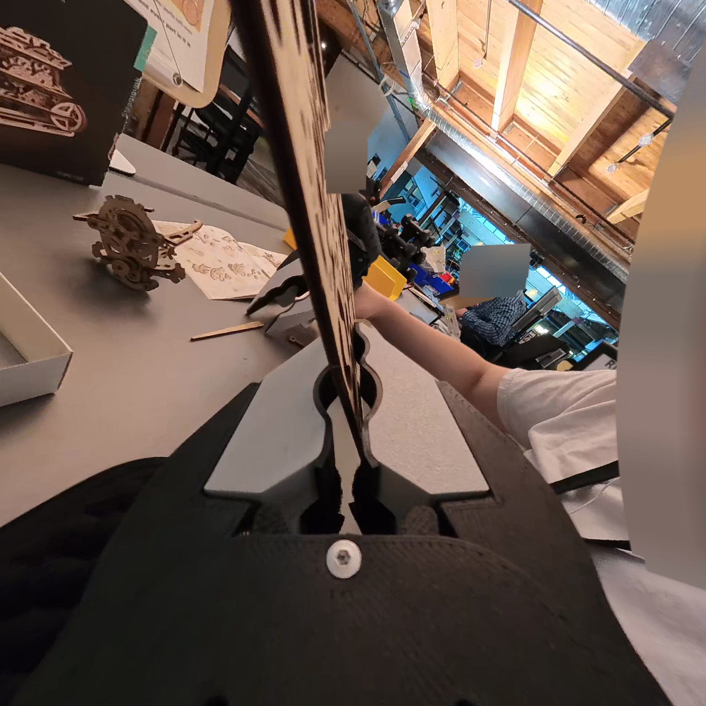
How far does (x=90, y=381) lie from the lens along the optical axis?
0.184 meters

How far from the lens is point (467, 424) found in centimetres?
8.0

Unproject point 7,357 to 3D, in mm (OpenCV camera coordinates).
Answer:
(-189, 2, 162)

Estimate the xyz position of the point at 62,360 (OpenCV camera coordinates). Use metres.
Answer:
(-0.150, 0.004, 0.153)

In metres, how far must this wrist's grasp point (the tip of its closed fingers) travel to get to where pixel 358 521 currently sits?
0.174

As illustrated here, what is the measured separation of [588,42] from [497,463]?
5053 millimetres

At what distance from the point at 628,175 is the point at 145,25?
6121 millimetres

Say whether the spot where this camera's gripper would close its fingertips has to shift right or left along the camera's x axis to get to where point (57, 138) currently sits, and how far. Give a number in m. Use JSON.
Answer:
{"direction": "left", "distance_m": 0.279}

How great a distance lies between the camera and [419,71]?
15.528 ft

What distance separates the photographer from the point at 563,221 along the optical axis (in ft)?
16.279

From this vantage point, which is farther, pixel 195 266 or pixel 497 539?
pixel 195 266

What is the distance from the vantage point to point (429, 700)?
0.122 feet

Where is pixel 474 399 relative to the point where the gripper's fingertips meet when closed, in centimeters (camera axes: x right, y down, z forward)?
(18.3, 8.4, 29.3)

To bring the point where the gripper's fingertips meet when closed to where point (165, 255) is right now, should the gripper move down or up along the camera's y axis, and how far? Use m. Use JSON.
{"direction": "up", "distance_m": 0.084}

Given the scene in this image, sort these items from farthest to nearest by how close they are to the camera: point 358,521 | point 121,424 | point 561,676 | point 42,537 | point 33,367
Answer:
point 358,521 → point 121,424 → point 33,367 → point 42,537 → point 561,676

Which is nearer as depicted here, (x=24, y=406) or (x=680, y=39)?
(x=24, y=406)

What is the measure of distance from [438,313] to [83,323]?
1.817m

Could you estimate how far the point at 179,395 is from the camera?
0.218 metres

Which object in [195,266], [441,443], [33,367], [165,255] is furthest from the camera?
[195,266]

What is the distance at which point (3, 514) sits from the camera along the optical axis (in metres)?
0.123

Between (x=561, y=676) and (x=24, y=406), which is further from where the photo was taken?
(x=24, y=406)

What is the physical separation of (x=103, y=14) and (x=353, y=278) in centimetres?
30.6

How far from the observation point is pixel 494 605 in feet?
0.148

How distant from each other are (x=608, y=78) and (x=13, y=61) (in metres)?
5.103

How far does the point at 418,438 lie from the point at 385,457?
1.1 cm

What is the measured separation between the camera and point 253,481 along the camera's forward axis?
0.219ft

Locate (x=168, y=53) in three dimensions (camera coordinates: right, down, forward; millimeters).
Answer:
(-222, -359, 355)
